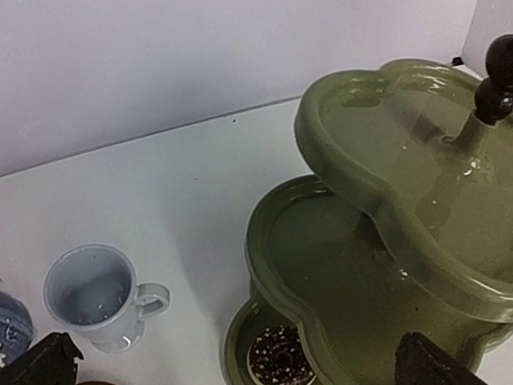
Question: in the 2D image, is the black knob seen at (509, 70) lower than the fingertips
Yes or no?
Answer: No.

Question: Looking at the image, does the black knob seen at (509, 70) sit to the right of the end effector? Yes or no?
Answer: Yes.

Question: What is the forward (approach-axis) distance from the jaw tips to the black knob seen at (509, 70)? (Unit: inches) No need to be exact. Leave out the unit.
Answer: 4

